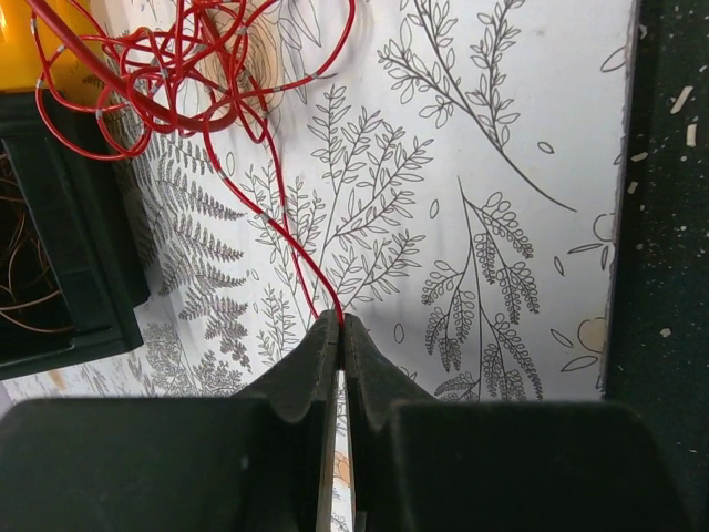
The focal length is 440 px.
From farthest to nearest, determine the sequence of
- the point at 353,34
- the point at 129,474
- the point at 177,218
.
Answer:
1. the point at 177,218
2. the point at 353,34
3. the point at 129,474

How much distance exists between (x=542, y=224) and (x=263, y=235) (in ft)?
0.336

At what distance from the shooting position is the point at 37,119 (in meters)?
0.167

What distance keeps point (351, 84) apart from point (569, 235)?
72 millimetres

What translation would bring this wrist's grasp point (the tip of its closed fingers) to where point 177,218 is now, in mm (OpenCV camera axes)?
(-76, -42, 51)

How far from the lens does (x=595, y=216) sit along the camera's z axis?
0.334 ft

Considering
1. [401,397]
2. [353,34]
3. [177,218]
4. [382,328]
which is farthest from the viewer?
[177,218]

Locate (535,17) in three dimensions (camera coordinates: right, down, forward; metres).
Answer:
(0.041, -0.055, 0.094)

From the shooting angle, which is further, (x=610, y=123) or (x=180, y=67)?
(x=180, y=67)

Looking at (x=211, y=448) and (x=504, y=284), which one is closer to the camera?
(x=211, y=448)

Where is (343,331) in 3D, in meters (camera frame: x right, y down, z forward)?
(-0.001, 0.018, 0.126)

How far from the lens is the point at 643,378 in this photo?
12.3 centimetres

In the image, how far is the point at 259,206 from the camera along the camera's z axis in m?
0.166

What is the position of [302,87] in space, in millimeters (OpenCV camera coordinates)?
(-13, -57, 134)

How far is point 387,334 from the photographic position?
0.503 ft

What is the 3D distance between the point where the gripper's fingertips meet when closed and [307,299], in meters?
0.026

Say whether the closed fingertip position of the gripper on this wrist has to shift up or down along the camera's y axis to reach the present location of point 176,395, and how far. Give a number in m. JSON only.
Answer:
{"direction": "down", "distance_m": 0.062}

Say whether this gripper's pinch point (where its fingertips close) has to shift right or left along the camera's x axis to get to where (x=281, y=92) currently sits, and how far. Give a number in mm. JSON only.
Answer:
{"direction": "left", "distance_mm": 19}

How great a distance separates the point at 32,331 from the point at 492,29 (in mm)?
235

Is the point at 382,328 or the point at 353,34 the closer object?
the point at 353,34

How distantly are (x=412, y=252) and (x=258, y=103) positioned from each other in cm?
7.3

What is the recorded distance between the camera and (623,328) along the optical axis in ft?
0.397

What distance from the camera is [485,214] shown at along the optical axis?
117mm

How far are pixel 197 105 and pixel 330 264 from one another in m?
0.079

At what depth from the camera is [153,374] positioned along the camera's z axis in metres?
0.283

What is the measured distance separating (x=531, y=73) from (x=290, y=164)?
0.080 m

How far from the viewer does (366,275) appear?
5.86 inches
